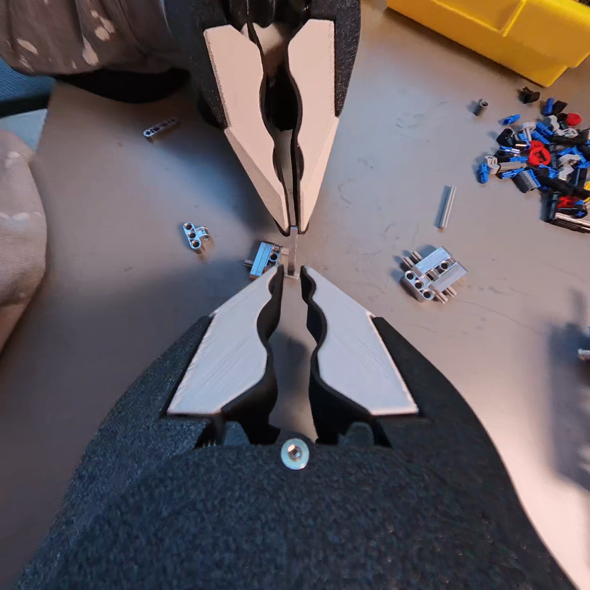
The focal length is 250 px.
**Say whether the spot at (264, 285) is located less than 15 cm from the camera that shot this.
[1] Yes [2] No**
[1] Yes

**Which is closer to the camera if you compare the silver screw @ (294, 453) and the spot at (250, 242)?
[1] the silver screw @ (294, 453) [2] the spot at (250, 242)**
[1] the silver screw @ (294, 453)

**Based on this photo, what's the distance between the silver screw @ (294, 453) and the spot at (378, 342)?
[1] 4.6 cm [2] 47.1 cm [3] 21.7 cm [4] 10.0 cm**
[1] 4.6 cm

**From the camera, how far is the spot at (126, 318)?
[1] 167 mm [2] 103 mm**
[1] 167 mm

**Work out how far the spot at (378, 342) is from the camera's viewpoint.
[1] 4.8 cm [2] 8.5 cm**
[2] 8.5 cm

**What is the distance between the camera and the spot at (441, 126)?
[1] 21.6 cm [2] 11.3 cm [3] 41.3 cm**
[1] 21.6 cm

